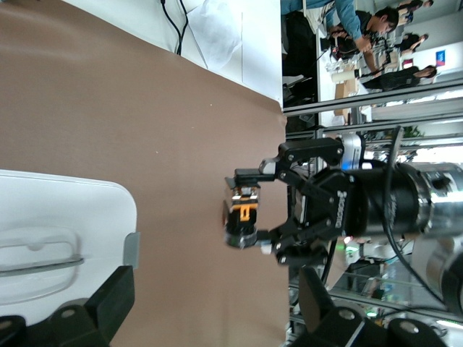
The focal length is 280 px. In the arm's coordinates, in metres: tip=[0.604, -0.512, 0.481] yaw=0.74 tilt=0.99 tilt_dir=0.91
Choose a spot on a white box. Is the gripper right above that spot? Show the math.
White box: at (58, 217)
Spot straight below the gripper: (6, 238)
Offset right in the image ≈ 0.060 m
Offset up in the image ≈ 0.021 m
Image right, in the arm's axes = (cos(yaw), sin(yaw)) = (cos(0.74), sin(0.74)) = (0.738, 0.674)
Image up, in the arm's axes = (-sin(yaw), cos(yaw)) = (-0.674, 0.738)
Move = offset right × image right + offset up × image up = 0.060 × (0.738, 0.674) + 0.021 × (-0.674, 0.738) = (0.030, 0.056) m
New position = tip + move = (0.604, -0.512) + (0.030, 0.056) = (0.634, -0.456) m
Distance to move = √(0.030² + 0.056²) = 0.064 m
Lined up (within 0.02 m)? 0.064 ≥ 0.02, so no
